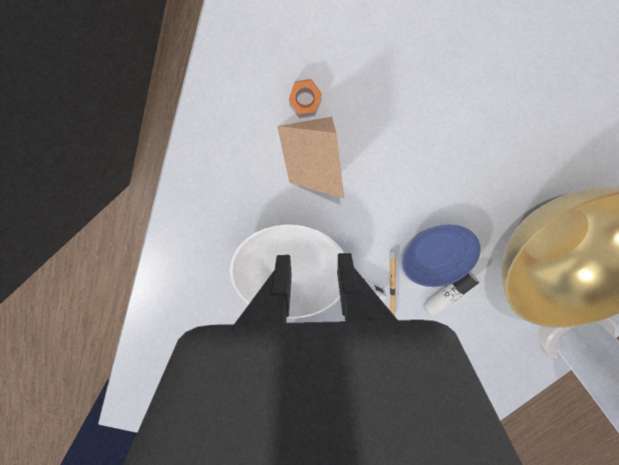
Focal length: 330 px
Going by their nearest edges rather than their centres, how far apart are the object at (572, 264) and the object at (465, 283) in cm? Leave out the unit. 2.8
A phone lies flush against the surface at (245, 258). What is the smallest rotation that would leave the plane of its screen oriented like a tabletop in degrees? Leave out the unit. 48
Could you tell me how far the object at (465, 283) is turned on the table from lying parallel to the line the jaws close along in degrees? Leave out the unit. 51
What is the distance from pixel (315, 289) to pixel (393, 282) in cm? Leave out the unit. 9.7
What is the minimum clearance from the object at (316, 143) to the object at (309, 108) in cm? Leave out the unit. 1.0
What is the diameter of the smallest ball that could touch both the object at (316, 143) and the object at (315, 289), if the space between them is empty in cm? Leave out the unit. 3.9
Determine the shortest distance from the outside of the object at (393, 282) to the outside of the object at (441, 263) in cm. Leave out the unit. 1.1
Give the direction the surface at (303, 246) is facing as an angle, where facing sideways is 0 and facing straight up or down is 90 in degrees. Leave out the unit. 90
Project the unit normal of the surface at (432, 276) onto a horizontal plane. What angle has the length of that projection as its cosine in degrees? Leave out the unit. 48
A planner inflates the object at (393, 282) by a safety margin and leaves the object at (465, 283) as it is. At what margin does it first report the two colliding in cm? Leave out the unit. 3.6
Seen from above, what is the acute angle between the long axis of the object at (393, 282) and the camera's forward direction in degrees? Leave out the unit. 7
